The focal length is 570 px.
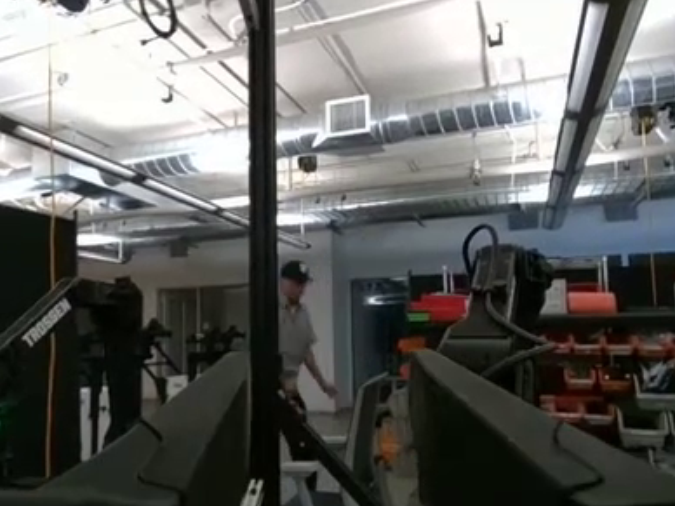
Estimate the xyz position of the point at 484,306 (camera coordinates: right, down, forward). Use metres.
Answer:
(0.146, 0.055, 0.588)

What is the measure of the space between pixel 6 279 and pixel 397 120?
2.60 meters

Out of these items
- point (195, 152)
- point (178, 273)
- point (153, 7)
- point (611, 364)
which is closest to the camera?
point (611, 364)

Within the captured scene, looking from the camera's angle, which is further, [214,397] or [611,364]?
[611,364]

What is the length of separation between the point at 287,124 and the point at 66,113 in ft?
5.04

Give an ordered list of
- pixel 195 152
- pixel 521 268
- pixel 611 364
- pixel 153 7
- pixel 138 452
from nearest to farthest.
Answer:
1. pixel 138 452
2. pixel 521 268
3. pixel 611 364
4. pixel 153 7
5. pixel 195 152

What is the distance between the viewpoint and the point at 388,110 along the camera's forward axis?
384.5cm

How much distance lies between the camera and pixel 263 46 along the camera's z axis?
0.88 m

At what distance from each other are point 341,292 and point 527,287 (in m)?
4.51

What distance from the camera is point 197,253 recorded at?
5054 mm

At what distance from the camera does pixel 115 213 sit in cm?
503.3

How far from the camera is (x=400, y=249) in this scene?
17.077ft

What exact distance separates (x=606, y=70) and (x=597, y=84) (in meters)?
0.14

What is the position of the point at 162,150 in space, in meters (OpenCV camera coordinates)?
(-1.316, -0.770, 4.154)

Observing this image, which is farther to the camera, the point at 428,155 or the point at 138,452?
the point at 428,155

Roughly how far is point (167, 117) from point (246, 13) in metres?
3.30

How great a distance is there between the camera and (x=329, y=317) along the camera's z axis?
5128 mm

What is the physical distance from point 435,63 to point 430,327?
1.75 meters

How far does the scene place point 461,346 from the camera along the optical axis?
0.53 m

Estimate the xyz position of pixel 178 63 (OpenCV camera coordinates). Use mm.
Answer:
(-953, -1129, 3325)

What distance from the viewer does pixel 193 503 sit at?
60mm

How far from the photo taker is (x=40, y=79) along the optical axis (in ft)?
11.09

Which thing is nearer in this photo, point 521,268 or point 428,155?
point 521,268
